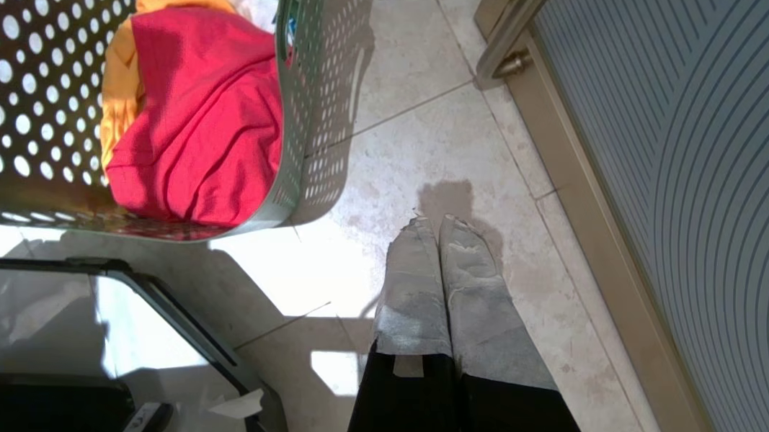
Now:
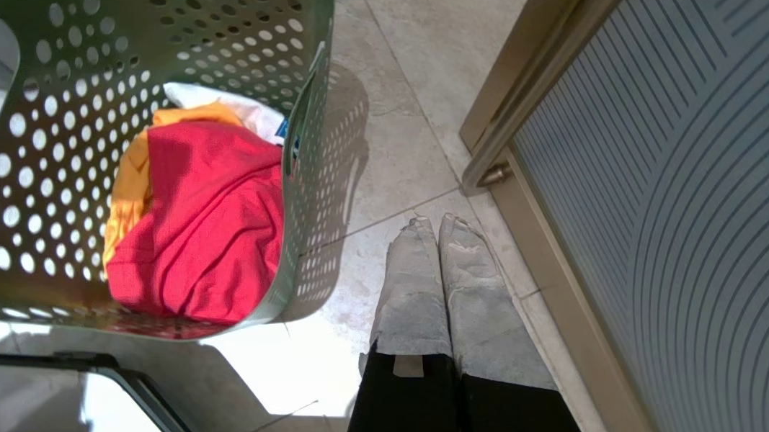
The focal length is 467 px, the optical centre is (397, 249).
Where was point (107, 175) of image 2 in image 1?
[93, 70]
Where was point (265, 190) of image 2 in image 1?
[265, 85]
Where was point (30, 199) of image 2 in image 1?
[13, 97]
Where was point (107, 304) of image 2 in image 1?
[113, 210]
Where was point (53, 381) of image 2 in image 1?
[65, 284]
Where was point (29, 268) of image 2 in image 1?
[24, 172]
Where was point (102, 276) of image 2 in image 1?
[103, 180]
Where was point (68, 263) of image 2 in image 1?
[65, 166]
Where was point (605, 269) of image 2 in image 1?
[627, 167]
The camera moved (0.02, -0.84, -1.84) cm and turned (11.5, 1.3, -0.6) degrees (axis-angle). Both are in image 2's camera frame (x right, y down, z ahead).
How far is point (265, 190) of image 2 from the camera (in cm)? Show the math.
Match in image 1: (265, 85)
Lens distortion: small
Corrected for the turn = (265, 85) rotated by (-11.5, -1.3, 0.6) degrees = (261, 183)
Shift in y = 183 − 190 = -7 px, too small to triangulate
Estimated depth ≈ 59.9 cm
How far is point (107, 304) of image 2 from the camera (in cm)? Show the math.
Match in image 1: (113, 210)
Lens distortion: small
Corrected for the turn = (113, 210) rotated by (-11.5, -1.3, 0.6) degrees = (97, 301)
Shift in x = 97 − 107 = -10 px
Pixels from centre = 97 − 397 = -300 px
Depth = (focal length × move right − pixels from centre × move ahead) / shift = (467 × 0.02 − (-300) × (-1.84)) / (-10) = (9.34 − 552) / (-10) = -542.66 / (-10) = 54.3 cm
